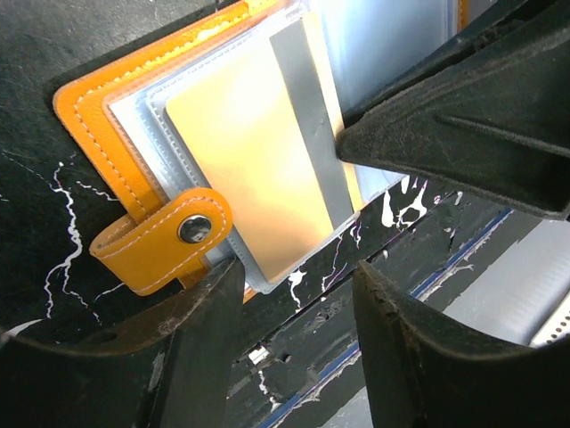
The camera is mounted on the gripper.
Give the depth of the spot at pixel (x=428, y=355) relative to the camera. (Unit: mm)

61 millimetres

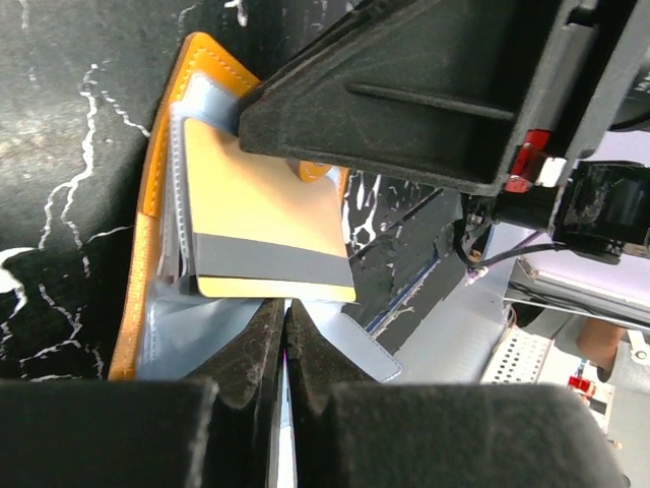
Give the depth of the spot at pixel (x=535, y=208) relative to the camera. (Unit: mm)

450 millimetres

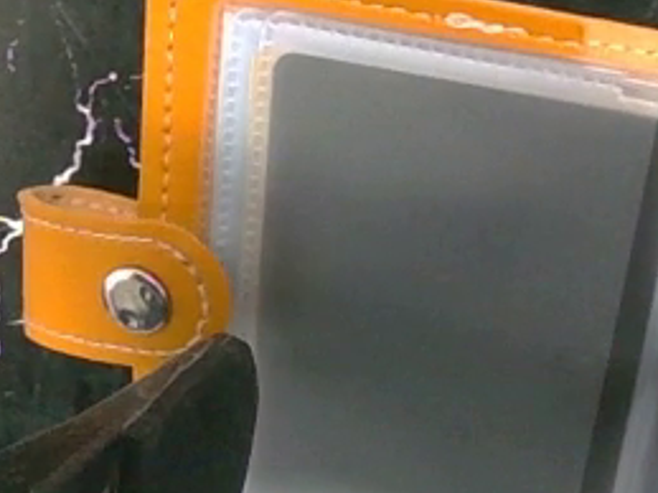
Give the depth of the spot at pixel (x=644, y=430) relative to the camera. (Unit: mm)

154 millimetres

